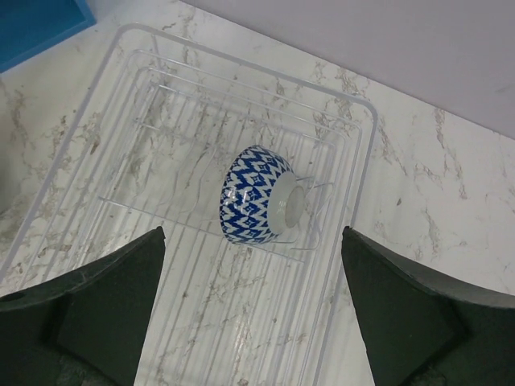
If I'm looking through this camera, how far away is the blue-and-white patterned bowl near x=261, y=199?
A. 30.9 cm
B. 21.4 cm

A.

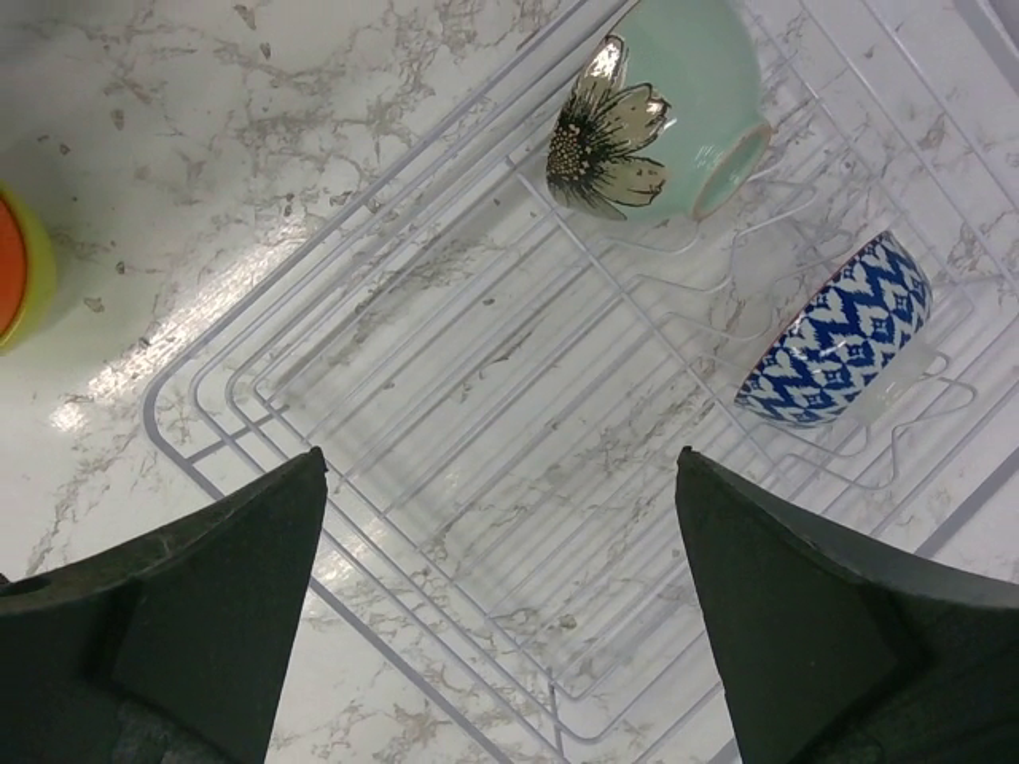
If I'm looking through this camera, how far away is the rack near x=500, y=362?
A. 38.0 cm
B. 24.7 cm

A.

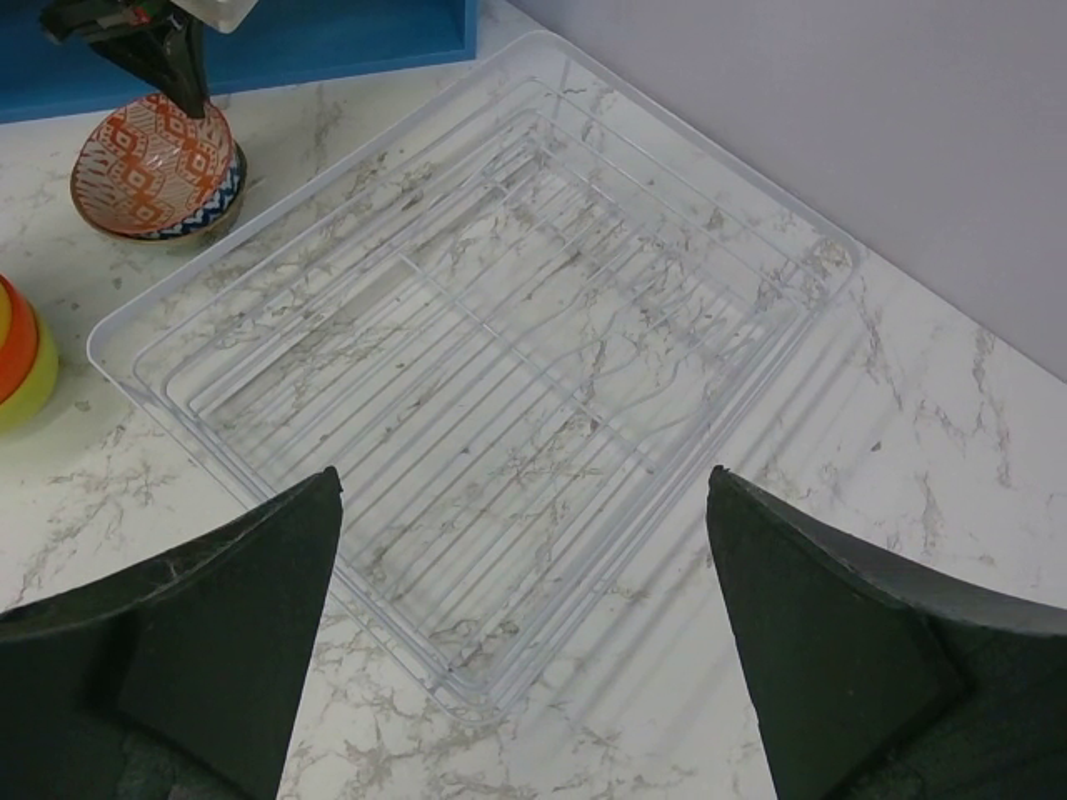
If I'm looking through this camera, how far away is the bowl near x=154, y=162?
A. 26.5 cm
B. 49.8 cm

B.

